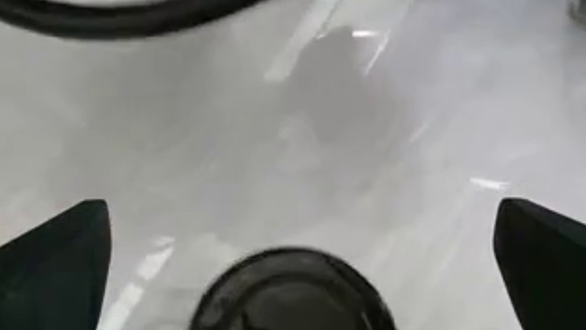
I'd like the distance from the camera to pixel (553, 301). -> 3.8 in
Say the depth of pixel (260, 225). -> 9.6 in
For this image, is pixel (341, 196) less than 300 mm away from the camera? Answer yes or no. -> yes
